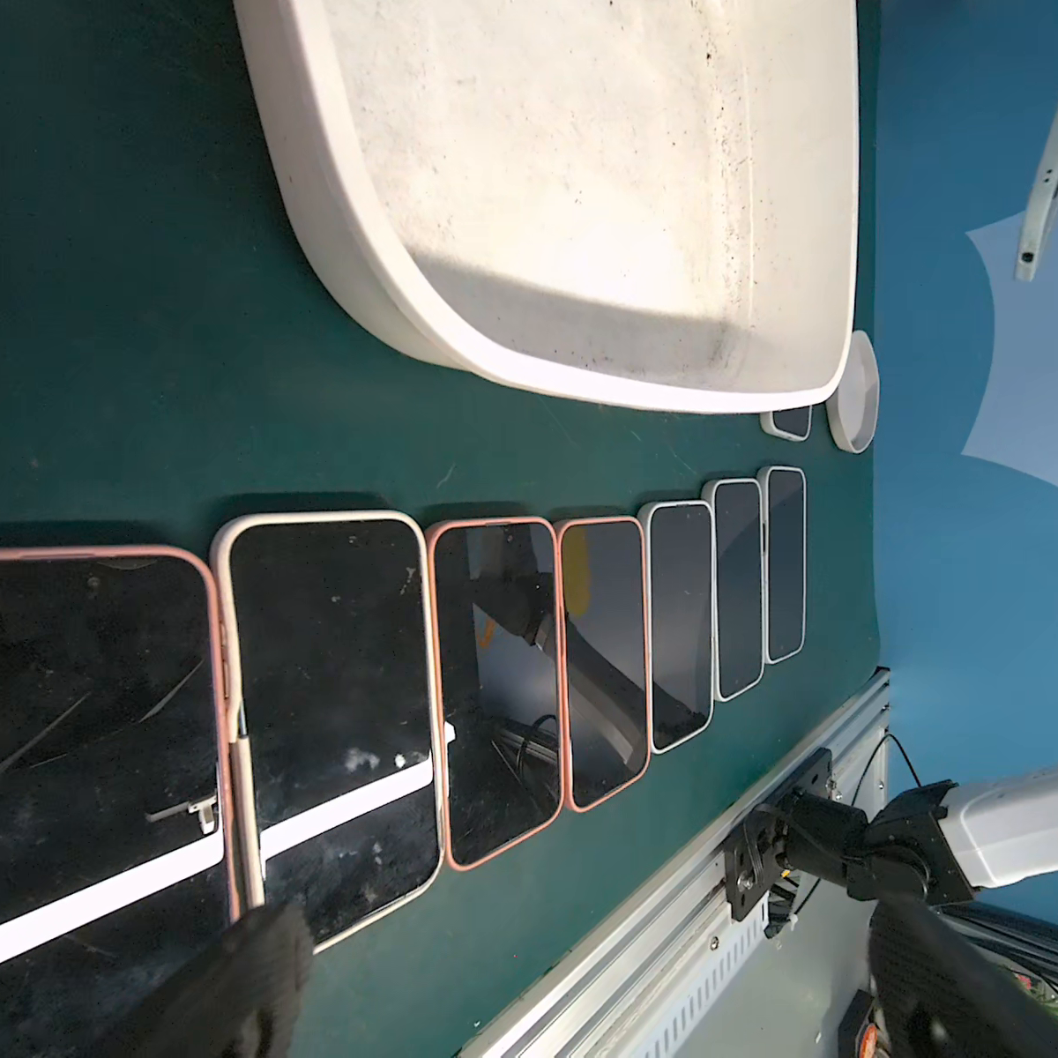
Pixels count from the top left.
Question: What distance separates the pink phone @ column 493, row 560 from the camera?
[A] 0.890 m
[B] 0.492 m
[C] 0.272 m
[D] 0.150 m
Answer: C

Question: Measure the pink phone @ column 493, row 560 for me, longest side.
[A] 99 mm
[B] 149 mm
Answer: B

